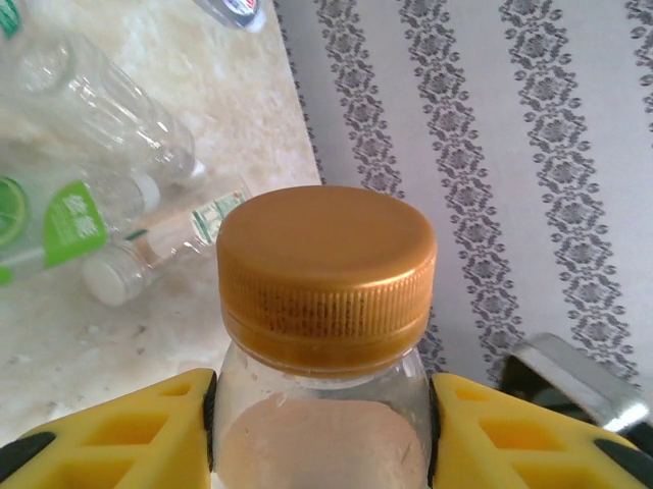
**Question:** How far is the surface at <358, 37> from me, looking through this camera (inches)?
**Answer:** 26 in

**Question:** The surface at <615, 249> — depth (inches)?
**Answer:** 22 in

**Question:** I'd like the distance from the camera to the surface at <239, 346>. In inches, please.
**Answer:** 3 in

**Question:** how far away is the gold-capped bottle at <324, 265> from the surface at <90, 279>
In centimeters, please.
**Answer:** 27 cm

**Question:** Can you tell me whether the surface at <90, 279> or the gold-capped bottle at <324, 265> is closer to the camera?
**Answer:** the gold-capped bottle at <324, 265>

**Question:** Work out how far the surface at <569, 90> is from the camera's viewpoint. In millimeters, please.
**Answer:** 540 mm

